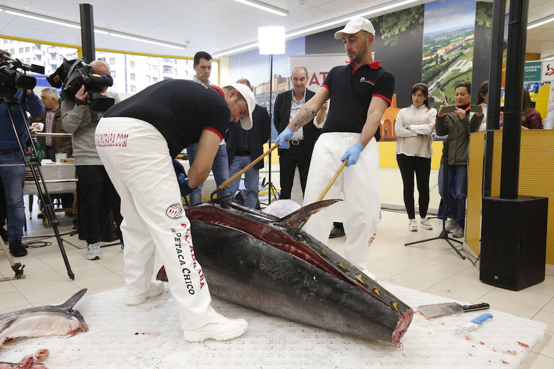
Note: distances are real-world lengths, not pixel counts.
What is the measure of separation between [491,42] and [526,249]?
6.09 ft

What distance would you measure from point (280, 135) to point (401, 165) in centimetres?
257

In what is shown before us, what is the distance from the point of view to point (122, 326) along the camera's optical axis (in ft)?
6.57

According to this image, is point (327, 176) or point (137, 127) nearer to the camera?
point (137, 127)

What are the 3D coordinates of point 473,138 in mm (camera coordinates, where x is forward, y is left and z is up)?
(3748, -1925, 456)

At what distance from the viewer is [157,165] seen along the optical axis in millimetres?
1855

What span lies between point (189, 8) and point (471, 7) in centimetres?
564

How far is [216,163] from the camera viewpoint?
4344 millimetres

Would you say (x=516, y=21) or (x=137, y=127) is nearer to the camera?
(x=137, y=127)

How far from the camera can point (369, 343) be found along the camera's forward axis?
181cm

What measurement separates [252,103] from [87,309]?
1.55 metres

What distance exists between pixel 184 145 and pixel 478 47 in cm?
387

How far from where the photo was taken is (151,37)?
34.4ft

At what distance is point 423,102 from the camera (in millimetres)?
5113

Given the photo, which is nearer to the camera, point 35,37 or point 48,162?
point 48,162

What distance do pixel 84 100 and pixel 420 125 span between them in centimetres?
381

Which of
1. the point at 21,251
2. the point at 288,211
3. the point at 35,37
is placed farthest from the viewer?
the point at 35,37

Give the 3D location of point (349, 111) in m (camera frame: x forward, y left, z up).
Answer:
(2.72, -0.52, 0.52)

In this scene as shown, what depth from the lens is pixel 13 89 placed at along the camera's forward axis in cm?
308

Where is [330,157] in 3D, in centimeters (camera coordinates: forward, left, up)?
(270, -38, 19)

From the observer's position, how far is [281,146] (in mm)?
2980

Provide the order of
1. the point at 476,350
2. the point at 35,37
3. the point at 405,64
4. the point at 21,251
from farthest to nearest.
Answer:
the point at 35,37, the point at 405,64, the point at 21,251, the point at 476,350

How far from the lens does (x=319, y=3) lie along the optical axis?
7.98 metres
